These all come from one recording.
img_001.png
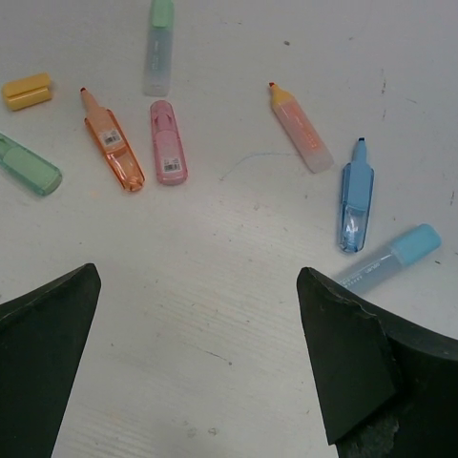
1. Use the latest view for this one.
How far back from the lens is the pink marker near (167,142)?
~33 cm
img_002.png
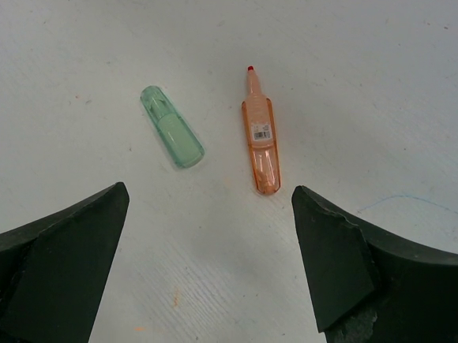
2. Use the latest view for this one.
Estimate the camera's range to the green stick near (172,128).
~27 cm
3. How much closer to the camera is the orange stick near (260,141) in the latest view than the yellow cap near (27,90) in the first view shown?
7 cm
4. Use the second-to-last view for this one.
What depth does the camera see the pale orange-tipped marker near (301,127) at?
~35 cm
